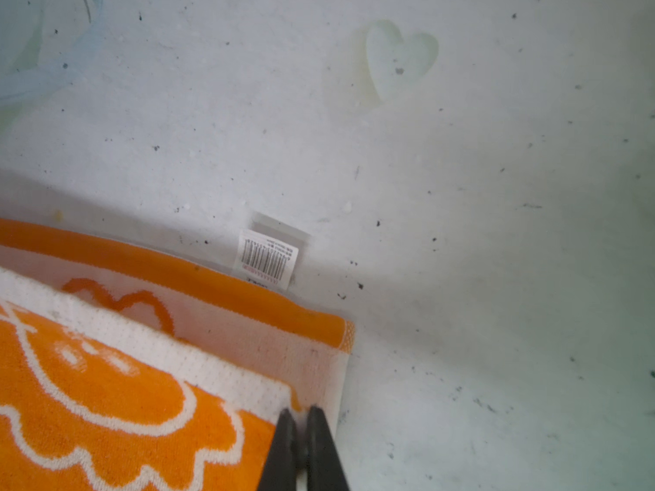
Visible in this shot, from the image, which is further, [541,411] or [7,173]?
[7,173]

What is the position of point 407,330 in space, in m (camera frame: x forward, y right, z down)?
(0.139, 0.036, 0.038)

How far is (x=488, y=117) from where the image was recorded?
0.459 feet

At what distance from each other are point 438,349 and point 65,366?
18.9 cm

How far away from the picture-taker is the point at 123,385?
0.442 ft

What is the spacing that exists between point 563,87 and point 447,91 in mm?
47

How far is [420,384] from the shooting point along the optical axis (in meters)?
0.138

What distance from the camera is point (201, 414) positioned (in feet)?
0.425

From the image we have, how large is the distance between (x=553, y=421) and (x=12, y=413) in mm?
275

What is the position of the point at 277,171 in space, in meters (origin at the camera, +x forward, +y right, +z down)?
(0.145, -0.025, -0.034)

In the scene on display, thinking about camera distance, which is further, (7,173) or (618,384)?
(7,173)

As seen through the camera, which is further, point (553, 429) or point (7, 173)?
point (7, 173)

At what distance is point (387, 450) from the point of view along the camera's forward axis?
0.138 m

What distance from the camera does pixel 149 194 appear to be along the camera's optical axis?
0.489 ft

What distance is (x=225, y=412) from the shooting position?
0.127 meters

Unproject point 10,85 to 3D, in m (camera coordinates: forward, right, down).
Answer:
(0.157, -0.183, -0.087)

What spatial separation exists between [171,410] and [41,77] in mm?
188

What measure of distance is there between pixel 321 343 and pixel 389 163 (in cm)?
8.6

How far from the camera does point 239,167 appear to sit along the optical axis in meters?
0.146

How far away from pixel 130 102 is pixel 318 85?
10.2 cm

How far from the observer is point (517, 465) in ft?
0.442
